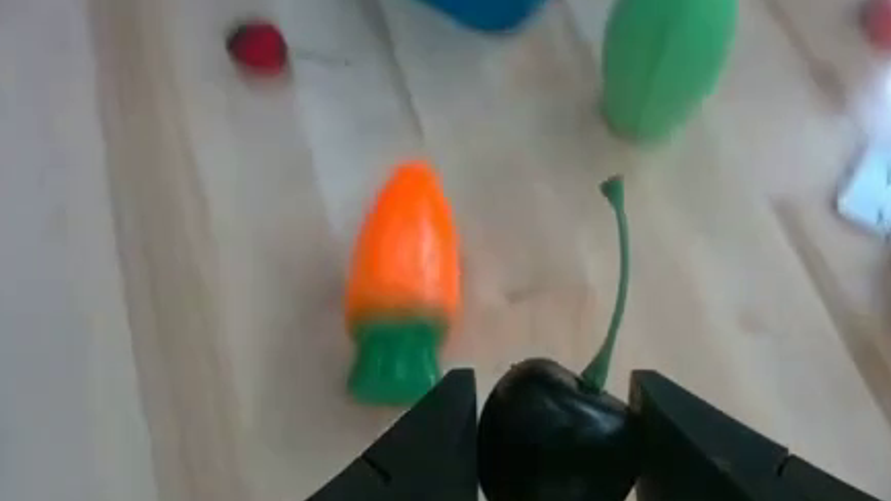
The dark cherry at (x=557, y=428) stays where it is. Does the red cherry at (x=255, y=42) need to be moved left or right to reach it?
=> right
Along the camera's depth axis, is the dark cherry at (x=557, y=428) closer or farther than the red cherry at (x=255, y=42)?
=> closer
From the red cherry at (x=255, y=42), which vertical direction in the image leads to the dark cherry at (x=557, y=428)? Say up or down.
=> down
